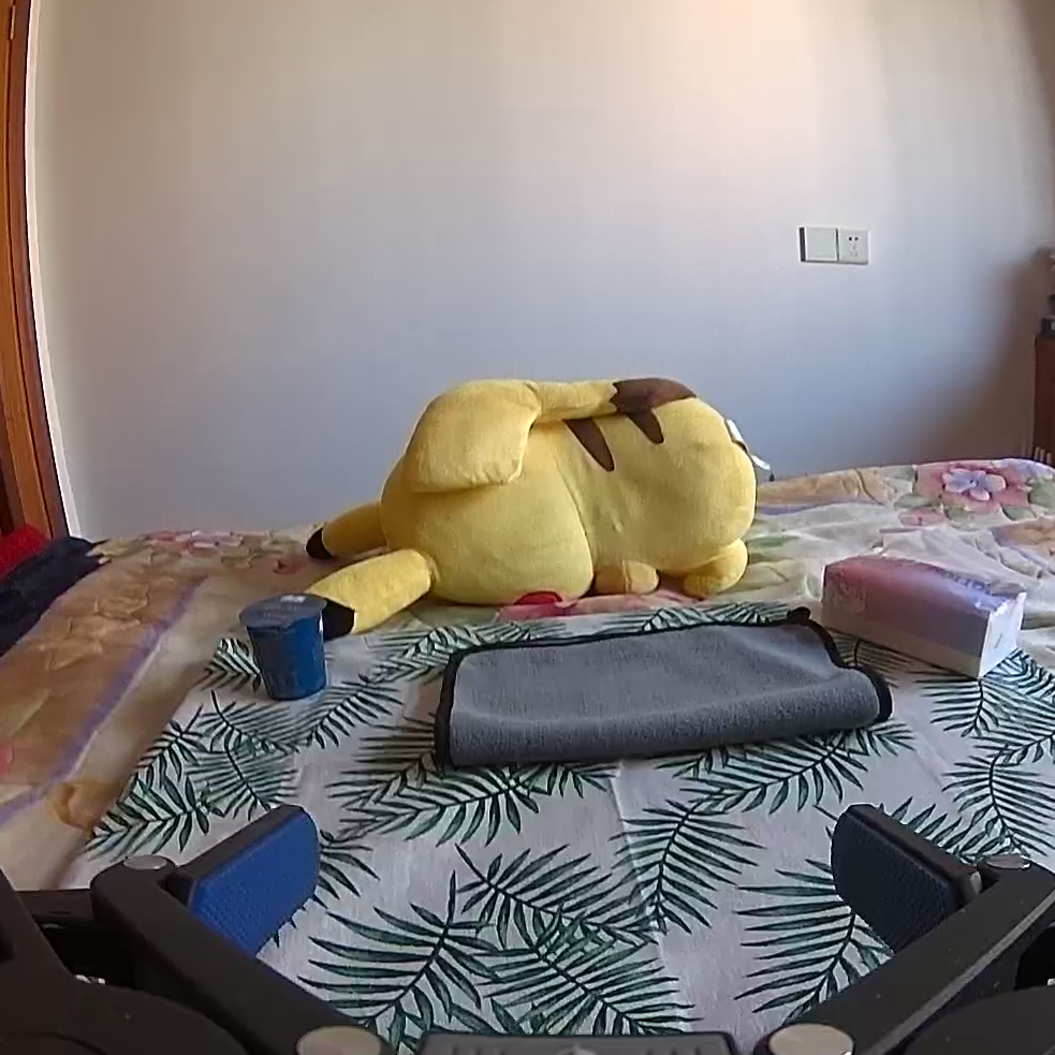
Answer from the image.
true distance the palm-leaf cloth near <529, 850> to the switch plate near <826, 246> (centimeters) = 170.2
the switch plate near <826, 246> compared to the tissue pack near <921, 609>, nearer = tissue pack
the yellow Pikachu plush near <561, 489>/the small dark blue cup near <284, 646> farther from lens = yellow Pikachu plush
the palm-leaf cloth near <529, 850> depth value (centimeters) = 40.7
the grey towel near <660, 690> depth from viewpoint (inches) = 21.5
